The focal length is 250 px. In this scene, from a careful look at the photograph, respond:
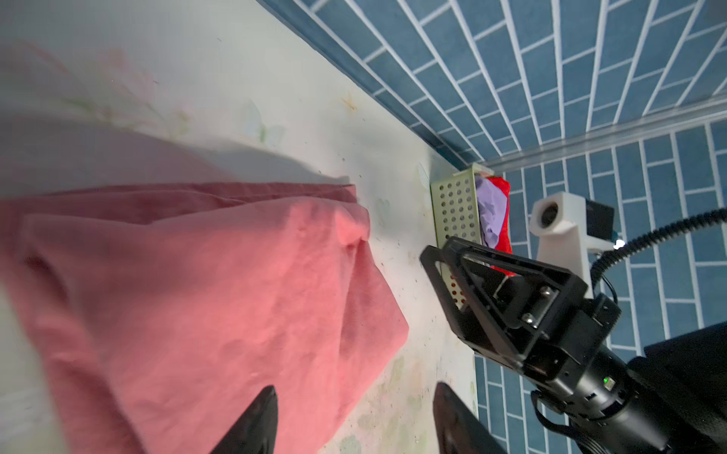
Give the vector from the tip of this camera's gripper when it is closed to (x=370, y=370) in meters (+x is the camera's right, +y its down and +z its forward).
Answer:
(0.016, 0.068, 0.162)

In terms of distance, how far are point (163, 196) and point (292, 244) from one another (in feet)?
0.283

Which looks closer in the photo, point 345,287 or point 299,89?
point 345,287

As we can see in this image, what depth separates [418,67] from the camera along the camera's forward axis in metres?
0.363

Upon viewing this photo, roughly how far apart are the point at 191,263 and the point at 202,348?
4.4 cm

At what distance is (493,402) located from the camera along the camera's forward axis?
2.137ft

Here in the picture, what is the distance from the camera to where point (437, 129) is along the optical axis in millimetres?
526

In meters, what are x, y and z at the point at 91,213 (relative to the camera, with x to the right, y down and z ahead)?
(-0.144, -0.016, 0.139)

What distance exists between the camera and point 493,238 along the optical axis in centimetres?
44.6

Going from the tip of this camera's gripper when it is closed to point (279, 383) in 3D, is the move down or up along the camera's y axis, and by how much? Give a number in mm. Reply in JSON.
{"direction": "down", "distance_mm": 38}

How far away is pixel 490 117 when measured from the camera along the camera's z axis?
1.609ft

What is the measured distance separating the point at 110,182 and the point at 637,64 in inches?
24.87

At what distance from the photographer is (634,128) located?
522 mm

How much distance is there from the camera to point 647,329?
50.7 cm

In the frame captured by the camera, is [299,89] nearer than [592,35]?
Yes

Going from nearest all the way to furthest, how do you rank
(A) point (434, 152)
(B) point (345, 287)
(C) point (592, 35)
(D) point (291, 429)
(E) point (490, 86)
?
(D) point (291, 429) → (B) point (345, 287) → (C) point (592, 35) → (E) point (490, 86) → (A) point (434, 152)

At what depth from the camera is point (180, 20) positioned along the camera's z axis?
18.6cm

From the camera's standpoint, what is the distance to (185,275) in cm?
13.6

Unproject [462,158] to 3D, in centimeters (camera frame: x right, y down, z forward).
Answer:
(28.3, -20.9, 66.6)

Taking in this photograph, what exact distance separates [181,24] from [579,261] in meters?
0.322

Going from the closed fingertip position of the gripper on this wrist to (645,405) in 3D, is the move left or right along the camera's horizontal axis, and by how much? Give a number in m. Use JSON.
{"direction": "right", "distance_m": 0.179}

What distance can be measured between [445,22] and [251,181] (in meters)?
0.282

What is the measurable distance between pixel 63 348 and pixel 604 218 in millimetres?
316

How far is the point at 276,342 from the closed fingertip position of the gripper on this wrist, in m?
0.096

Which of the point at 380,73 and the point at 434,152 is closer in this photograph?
the point at 380,73

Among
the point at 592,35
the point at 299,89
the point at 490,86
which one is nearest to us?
the point at 299,89

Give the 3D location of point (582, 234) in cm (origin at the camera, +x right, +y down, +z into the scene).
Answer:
(15.3, -0.6, 17.1)
